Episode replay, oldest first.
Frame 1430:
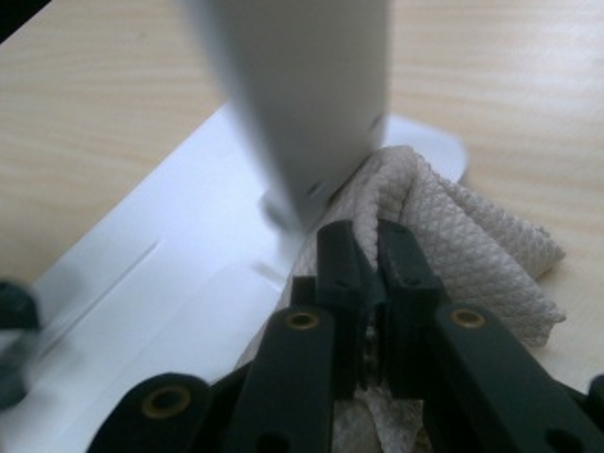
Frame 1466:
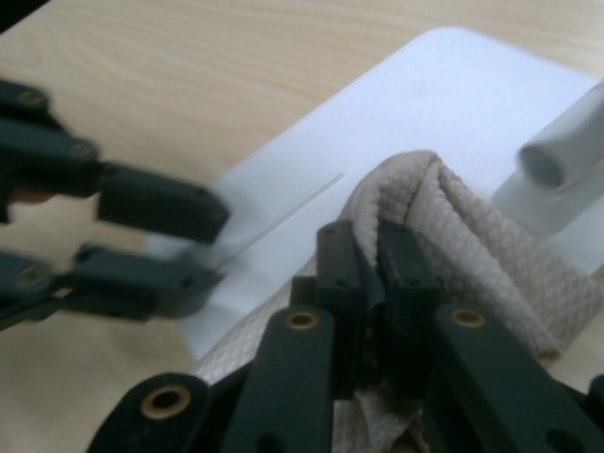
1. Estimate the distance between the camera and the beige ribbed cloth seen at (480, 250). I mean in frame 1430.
Measured from the camera, the beige ribbed cloth seen at (480, 250) is 3.4 in away.
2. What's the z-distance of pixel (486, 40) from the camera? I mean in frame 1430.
Looking through the camera, pixel (486, 40) is about 7.2 in away.
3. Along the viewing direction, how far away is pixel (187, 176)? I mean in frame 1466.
Seen from the camera, pixel (187, 176) lies at a depth of 7.8 in.
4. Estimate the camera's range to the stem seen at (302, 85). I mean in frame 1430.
The scene depth at the stem seen at (302, 85) is 2.9 in.
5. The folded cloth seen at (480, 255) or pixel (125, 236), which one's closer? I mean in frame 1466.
In the depth comparison of pixel (125, 236) and the folded cloth seen at (480, 255), the closer one is the folded cloth seen at (480, 255).
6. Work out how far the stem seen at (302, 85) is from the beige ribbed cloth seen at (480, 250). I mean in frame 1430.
Between the stem seen at (302, 85) and the beige ribbed cloth seen at (480, 250), the distance is 2.0 in.
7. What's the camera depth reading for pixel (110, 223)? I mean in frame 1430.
Pixel (110, 223) is at a depth of 7.1 in.
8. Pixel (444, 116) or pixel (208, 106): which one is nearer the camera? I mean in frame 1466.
Looking at pixel (444, 116) and pixel (208, 106), the camera sits closer to pixel (444, 116).
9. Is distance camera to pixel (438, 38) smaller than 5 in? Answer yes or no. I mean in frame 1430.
No.
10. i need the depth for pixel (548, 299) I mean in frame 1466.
The depth of pixel (548, 299) is 3.4 in.
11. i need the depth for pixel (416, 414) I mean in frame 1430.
The depth of pixel (416, 414) is 3.1 in.
